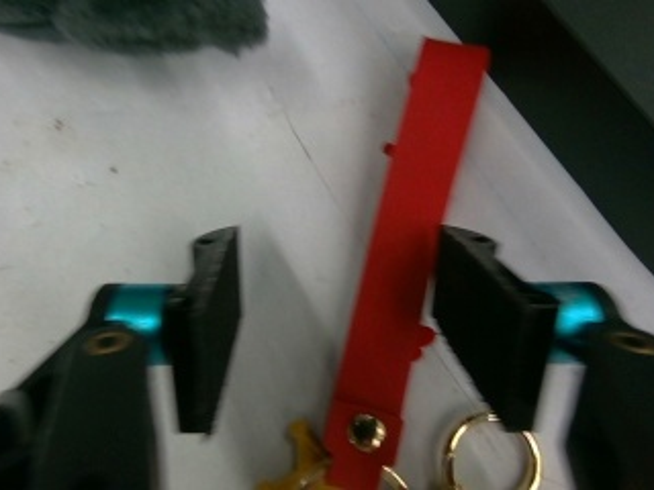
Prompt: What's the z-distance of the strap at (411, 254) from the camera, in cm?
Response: 9.3

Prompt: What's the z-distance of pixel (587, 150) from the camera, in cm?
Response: 10.8

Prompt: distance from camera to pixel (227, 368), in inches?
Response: 3.3

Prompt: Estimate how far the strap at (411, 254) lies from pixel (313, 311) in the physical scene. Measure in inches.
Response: 1.2

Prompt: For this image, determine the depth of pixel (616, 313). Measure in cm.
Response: 7.5

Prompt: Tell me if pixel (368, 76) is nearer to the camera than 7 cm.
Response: no

